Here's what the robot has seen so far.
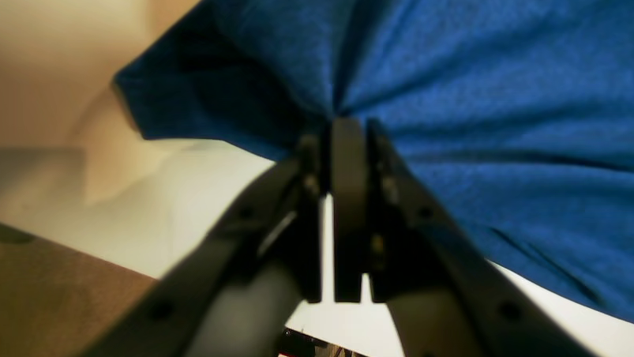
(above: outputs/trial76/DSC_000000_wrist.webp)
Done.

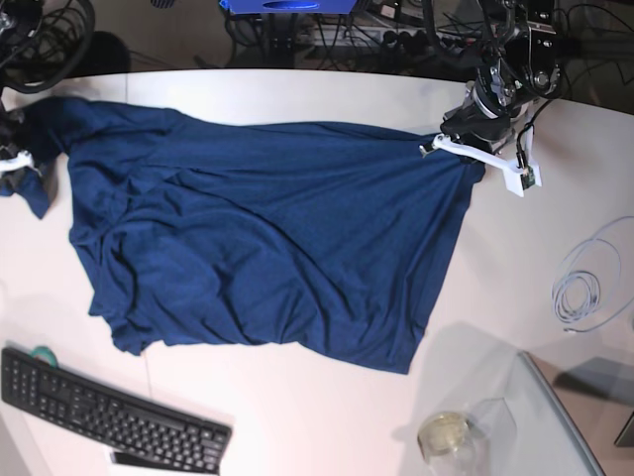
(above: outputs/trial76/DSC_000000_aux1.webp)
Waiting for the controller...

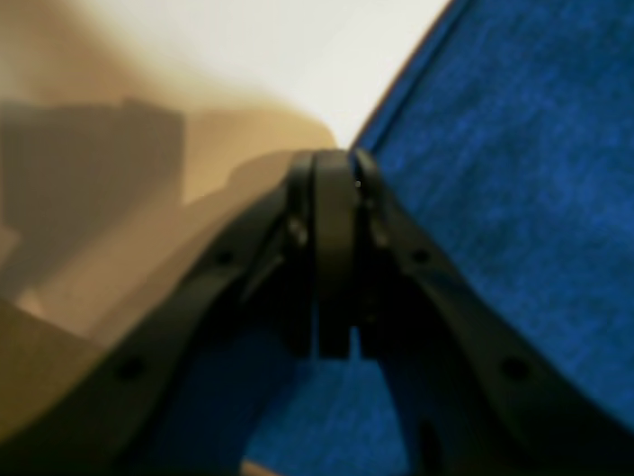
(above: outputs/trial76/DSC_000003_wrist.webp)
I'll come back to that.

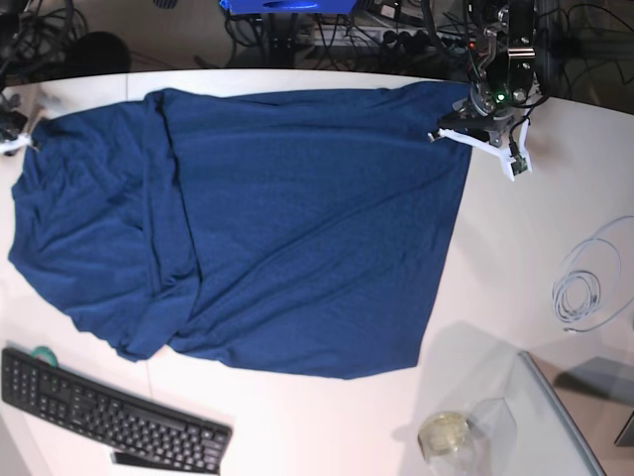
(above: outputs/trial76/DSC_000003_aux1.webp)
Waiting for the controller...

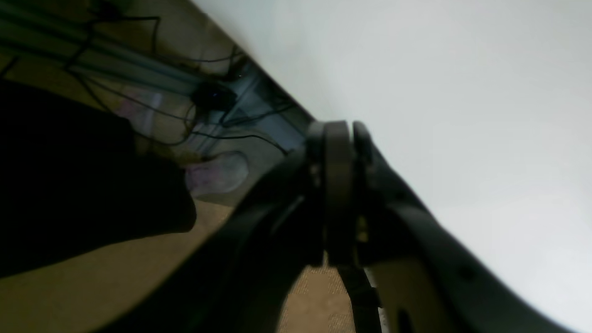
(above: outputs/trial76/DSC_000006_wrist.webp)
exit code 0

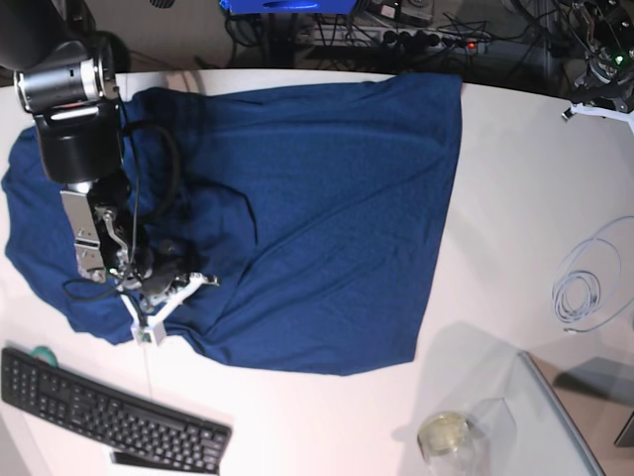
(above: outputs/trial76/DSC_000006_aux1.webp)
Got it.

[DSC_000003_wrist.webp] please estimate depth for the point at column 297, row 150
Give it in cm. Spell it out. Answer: thirteen centimetres
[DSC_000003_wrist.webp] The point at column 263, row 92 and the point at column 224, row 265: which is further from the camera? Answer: the point at column 263, row 92
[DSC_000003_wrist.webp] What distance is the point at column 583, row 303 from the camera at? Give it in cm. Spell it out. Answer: fourteen centimetres
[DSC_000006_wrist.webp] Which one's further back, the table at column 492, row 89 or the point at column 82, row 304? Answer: the point at column 82, row 304
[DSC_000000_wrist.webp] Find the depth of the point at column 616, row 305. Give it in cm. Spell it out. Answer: nineteen centimetres
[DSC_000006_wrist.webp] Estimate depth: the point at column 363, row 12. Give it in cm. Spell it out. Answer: sixteen centimetres
